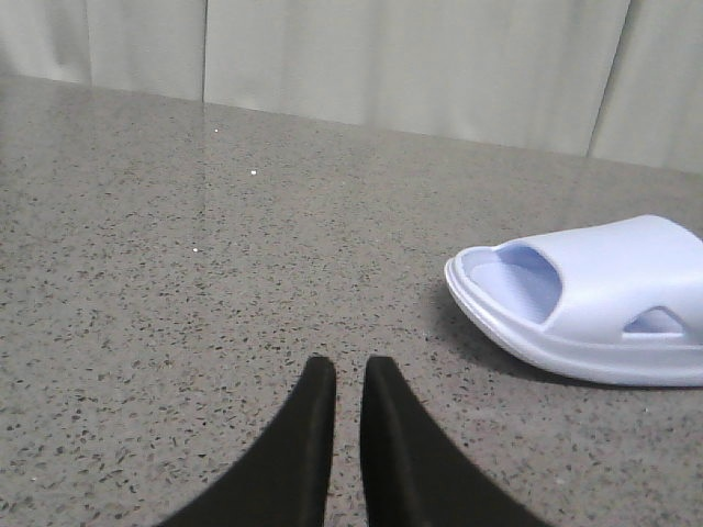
How far to the side of the end effector does the slipper seen at (599, 304) lie? Use a full sentence. -> The side-to-side move that centers the gripper on the slipper seen at (599, 304) is 11.4 centimetres to the right.
please estimate depth for the slipper seen at (599, 304)
Use a full sentence. -> The slipper seen at (599, 304) lies at roughly 24.8 centimetres from the camera.
